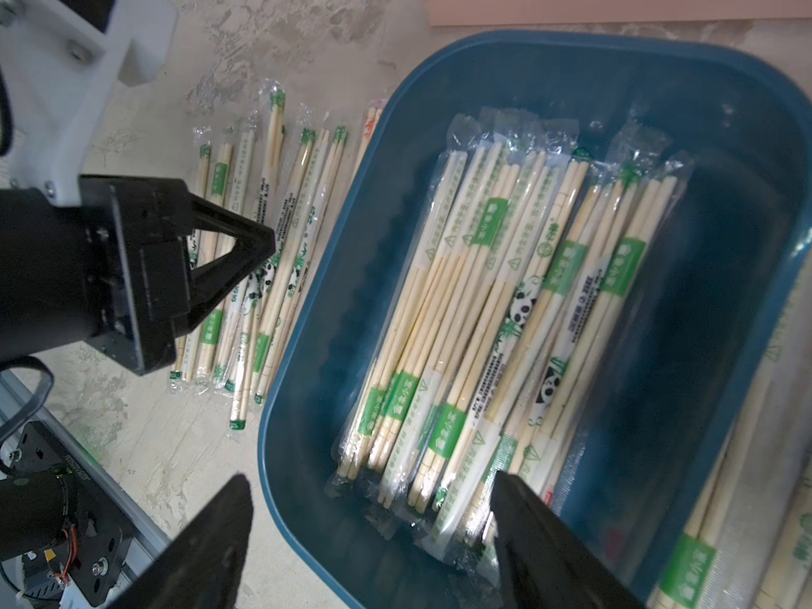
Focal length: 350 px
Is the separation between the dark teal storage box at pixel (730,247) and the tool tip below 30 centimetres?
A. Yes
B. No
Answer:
A
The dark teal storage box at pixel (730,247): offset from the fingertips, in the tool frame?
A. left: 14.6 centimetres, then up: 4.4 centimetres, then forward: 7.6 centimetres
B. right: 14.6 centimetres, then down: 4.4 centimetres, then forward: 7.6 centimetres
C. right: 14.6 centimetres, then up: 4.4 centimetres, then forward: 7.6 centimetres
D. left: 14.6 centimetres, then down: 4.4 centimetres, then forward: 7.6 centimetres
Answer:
C
